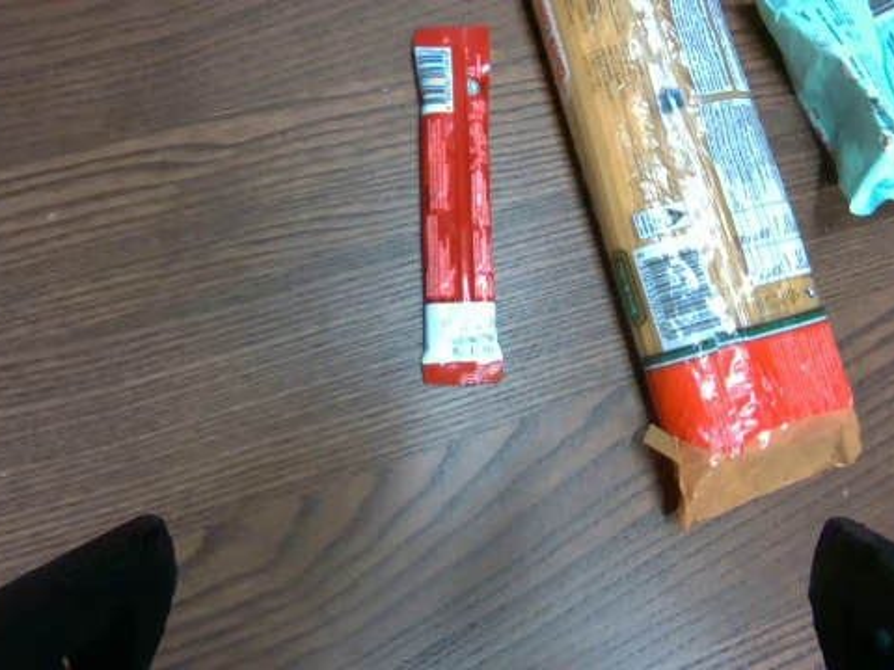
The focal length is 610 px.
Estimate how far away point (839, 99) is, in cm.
27.6
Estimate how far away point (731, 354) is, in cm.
24.4
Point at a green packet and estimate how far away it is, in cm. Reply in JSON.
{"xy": [878, 99], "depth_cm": 26.5}
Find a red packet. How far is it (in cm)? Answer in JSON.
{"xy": [464, 356], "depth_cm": 25.0}
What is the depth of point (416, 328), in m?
0.26
